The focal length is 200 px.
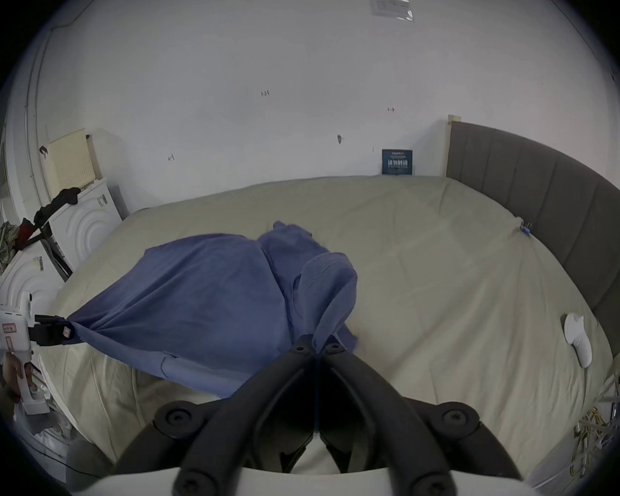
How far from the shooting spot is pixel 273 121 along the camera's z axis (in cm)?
85.3

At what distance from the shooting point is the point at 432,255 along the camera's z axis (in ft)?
1.25

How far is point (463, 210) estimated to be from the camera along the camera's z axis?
1.645ft

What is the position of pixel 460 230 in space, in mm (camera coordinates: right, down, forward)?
(398, -48, 428)

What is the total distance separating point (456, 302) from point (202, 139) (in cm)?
124.8

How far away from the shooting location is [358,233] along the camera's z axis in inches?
19.05

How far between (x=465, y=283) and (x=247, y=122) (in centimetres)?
108.2

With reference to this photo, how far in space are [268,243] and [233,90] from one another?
0.89 metres

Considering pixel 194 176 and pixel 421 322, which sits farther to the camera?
pixel 194 176

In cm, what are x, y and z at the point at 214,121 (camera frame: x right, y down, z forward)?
(-50.6, -66.5, 83.6)

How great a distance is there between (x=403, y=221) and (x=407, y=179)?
42.6 cm

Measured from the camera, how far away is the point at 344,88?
0.75 meters

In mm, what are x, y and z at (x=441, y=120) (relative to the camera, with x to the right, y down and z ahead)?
(689, -684, 761)

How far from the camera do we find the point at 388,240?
0.45 m

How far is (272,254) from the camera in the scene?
40.7 cm

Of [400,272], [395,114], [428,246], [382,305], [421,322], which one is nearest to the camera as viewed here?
[421,322]

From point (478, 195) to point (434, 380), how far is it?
710 millimetres

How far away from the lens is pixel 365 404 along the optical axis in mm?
50

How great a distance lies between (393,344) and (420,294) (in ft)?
0.37

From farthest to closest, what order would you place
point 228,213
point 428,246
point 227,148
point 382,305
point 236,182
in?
point 236,182 → point 227,148 → point 228,213 → point 428,246 → point 382,305

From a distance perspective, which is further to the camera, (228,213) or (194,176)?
(194,176)

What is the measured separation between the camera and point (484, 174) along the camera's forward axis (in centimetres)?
55.2

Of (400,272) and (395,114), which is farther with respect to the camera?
(395,114)
